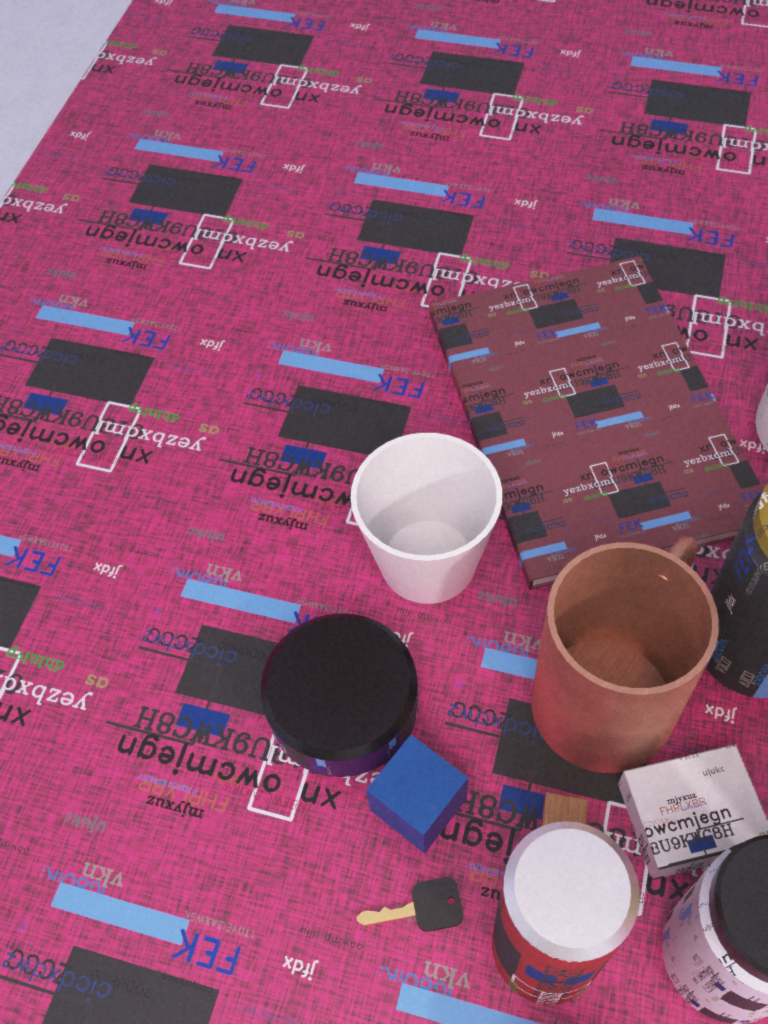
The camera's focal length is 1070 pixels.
In this image, the depth of point (424, 347) is roughly 73.6 cm.
In this image, the depth of the cup seen at (427, 513) is roughly 65.3 cm.
In this image, the depth of the cube seen at (417, 793) is roughly 53.6 cm.
In this image, the depth of the mug seen at (624, 642) is roughly 60.4 cm.
In this image, the depth of the can seen at (562, 911) is roughly 41.1 cm.
